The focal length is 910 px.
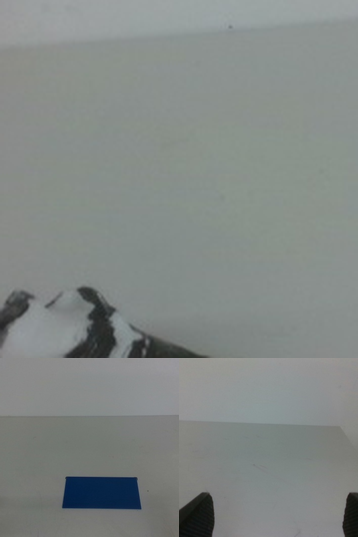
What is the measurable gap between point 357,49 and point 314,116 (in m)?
0.088

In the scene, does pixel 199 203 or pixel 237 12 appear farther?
pixel 237 12

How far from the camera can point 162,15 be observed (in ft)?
2.031

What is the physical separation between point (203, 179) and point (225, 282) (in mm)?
86

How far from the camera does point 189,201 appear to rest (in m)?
0.441

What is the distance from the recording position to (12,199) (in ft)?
1.528

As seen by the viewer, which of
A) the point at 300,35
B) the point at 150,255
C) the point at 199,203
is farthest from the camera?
the point at 300,35

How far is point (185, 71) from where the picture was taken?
1.878 ft

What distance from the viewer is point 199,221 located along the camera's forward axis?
42.6 centimetres

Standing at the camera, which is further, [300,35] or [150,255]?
[300,35]

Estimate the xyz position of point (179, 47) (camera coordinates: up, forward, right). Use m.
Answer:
(0.087, 0.606, 0.000)

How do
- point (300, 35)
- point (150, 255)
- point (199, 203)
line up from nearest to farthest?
point (150, 255)
point (199, 203)
point (300, 35)

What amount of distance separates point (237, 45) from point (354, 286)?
0.867 ft

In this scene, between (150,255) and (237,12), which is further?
(237,12)

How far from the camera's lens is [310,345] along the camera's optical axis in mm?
343

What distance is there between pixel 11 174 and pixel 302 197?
15.8 cm

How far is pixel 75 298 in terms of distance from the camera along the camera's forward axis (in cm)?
28.7

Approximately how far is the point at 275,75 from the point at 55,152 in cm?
14.2

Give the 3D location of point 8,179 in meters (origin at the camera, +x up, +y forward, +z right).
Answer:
(0.000, 0.485, -0.089)

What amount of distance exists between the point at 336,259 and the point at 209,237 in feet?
0.200

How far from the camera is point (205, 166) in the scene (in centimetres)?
46.8

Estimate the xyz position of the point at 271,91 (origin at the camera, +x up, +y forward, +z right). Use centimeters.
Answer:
(5.1, 53.1, 5.4)

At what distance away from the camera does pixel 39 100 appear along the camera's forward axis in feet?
1.855
